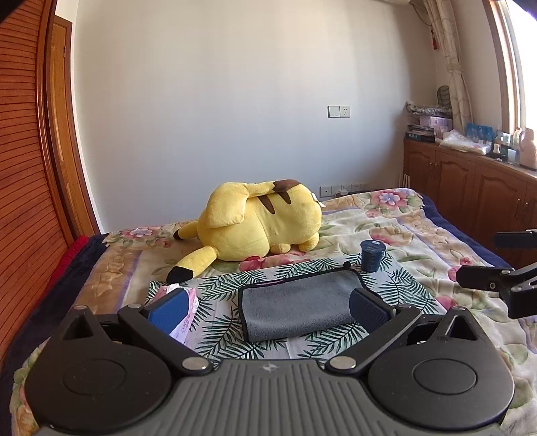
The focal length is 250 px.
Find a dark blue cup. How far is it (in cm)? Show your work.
Pixel: (372, 256)
Opposite edges: (373, 239), (373, 272)
Size in pixels = 272 - 239 = 33 px
Actual size ≈ 8.3 cm
Depth = focal length * actual size / size in pixels = 250 * 8.3 / 33 = 62.9 cm
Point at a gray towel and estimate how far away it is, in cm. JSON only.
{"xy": [299, 307], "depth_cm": 49.3}
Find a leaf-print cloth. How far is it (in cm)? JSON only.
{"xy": [215, 285], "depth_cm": 59.4}
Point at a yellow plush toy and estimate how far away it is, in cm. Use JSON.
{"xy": [258, 220], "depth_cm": 71.2}
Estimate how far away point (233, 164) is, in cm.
161.2
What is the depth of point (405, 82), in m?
1.473
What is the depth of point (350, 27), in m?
1.266
